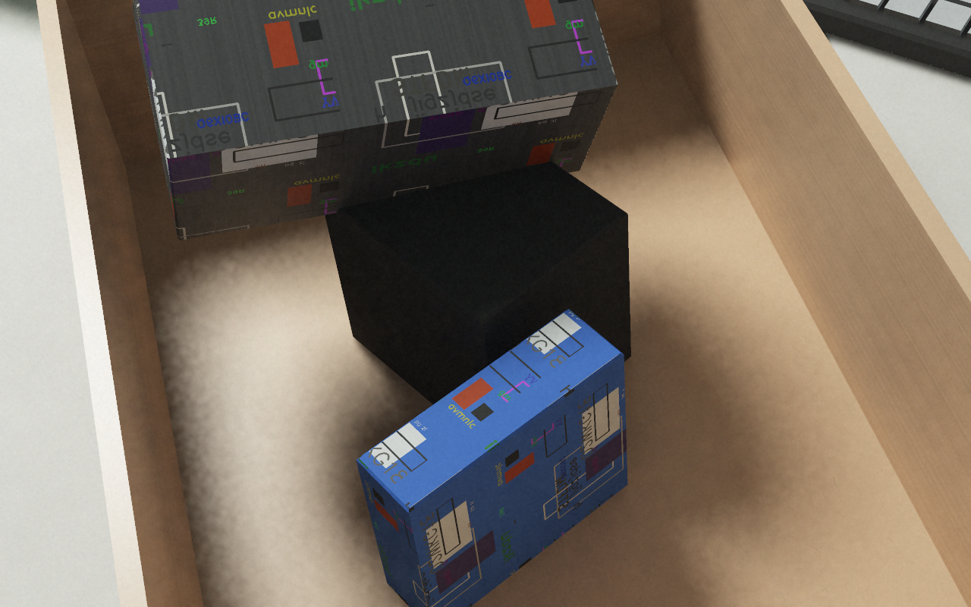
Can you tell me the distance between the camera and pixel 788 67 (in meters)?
0.571

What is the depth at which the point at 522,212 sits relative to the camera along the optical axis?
556mm

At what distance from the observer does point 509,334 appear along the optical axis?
1.776 feet

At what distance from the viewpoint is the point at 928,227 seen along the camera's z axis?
1.600 feet

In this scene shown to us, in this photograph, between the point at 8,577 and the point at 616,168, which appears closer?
the point at 8,577

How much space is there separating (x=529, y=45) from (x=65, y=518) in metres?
0.243

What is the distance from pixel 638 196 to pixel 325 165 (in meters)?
0.181

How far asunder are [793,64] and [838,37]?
0.172 meters

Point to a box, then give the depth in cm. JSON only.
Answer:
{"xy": [480, 271], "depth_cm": 54.0}

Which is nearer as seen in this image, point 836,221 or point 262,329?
point 836,221

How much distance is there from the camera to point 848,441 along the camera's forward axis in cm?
58.0

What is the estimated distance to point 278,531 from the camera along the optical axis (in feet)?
1.889

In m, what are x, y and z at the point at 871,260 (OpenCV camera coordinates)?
(0.129, -0.014, 0.539)

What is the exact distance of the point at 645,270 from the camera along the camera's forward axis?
64.1cm

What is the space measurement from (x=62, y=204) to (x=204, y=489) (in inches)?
6.83

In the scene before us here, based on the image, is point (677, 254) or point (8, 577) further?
point (677, 254)

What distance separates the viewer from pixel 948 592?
538 mm

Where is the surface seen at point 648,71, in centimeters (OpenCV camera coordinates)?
(7.2, -10.3, 71.6)
